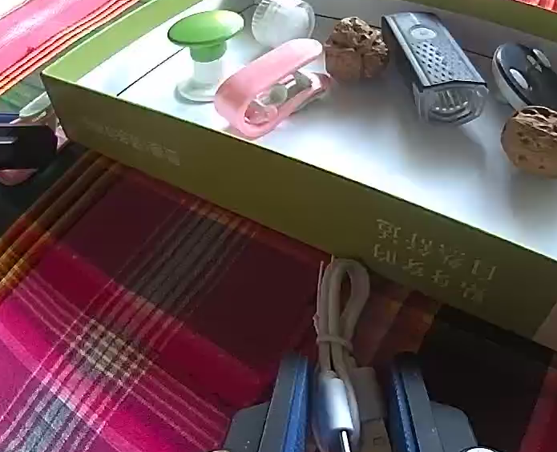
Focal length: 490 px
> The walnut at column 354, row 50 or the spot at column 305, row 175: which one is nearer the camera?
spot at column 305, row 175
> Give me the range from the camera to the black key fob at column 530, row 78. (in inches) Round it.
7
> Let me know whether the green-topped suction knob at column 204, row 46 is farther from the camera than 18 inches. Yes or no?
No
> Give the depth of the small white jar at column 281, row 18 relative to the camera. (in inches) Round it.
9
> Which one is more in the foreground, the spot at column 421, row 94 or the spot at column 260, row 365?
spot at column 260, row 365
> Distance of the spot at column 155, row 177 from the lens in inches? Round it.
7
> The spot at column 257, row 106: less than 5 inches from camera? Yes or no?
No
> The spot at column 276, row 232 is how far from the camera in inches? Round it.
6
